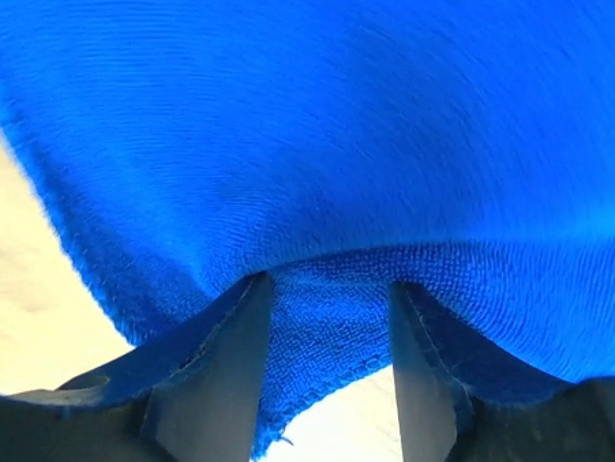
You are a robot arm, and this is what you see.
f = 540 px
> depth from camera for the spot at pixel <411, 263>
13.8 centimeters
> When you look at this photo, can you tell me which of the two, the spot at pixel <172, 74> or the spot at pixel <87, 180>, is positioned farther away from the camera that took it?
the spot at pixel <87, 180>
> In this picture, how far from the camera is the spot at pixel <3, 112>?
12.1 centimeters
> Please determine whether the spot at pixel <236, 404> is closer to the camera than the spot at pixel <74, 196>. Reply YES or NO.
YES
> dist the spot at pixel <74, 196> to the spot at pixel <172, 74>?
4.6 centimeters
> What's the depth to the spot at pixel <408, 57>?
10.5 centimeters
